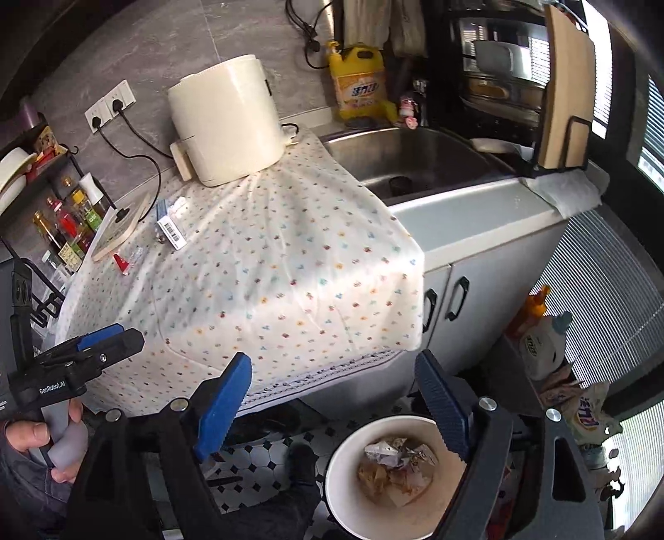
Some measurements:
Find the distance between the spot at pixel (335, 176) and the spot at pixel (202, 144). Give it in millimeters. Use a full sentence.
From the spot at pixel (335, 176) to the spot at pixel (202, 144) it is 275 mm.

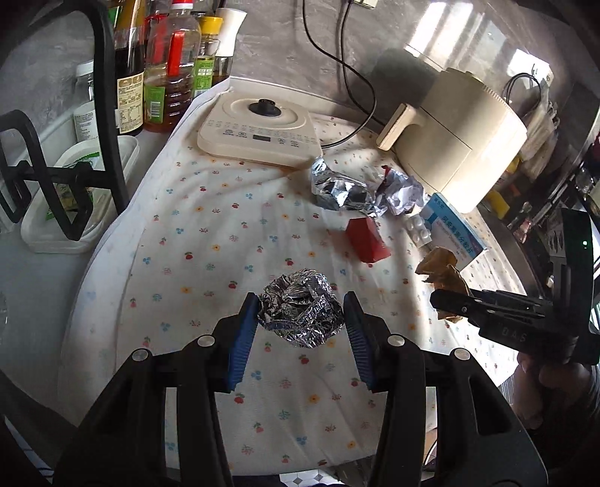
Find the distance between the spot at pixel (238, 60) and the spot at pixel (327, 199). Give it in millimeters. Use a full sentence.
From the spot at pixel (238, 60) to the spot at pixel (327, 199) it is 381 mm.

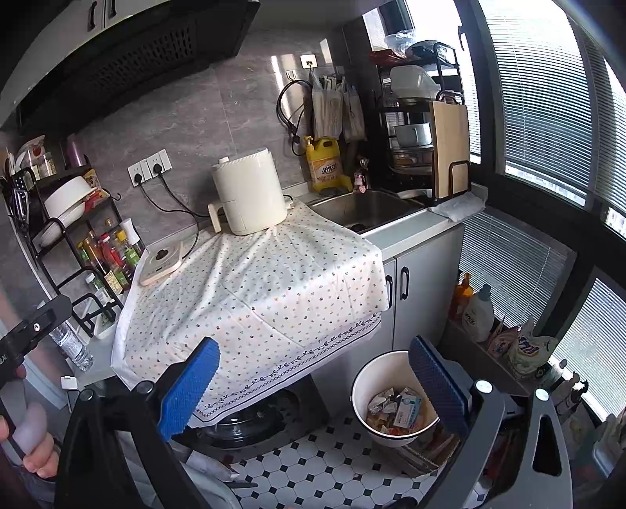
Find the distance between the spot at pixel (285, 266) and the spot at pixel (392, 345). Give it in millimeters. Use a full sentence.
From the spot at pixel (285, 266) to the spot at pixel (392, 345) it is 542 mm.

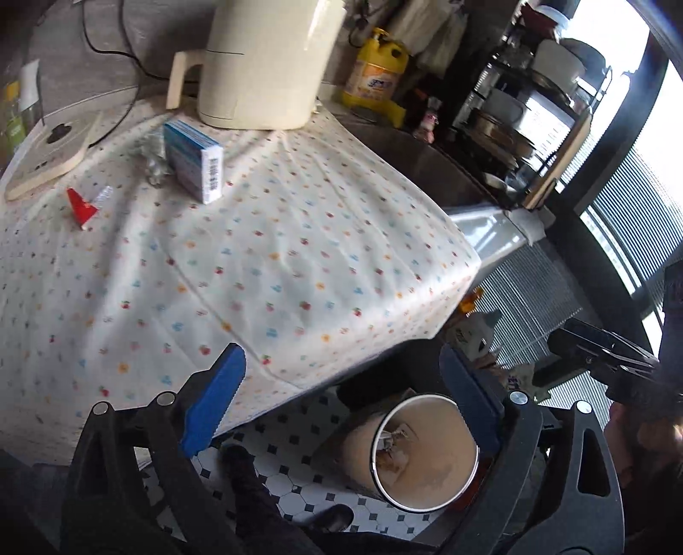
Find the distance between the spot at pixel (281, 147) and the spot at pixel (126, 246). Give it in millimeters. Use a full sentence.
From the spot at pixel (281, 147) to the spot at pixel (126, 246) it is 265 mm.

